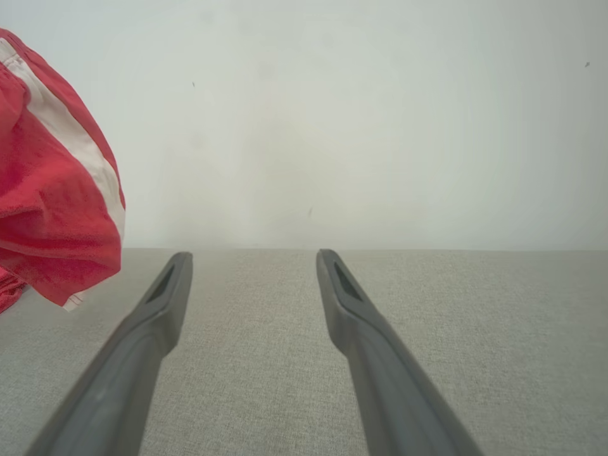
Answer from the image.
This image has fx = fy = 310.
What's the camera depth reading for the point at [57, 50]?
20.4 inches
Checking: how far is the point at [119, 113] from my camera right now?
21.6 inches
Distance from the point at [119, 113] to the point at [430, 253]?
22.8 inches
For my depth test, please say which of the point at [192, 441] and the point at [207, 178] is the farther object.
The point at [207, 178]
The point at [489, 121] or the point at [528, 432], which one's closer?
The point at [528, 432]
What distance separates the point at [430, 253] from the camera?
15.3 inches
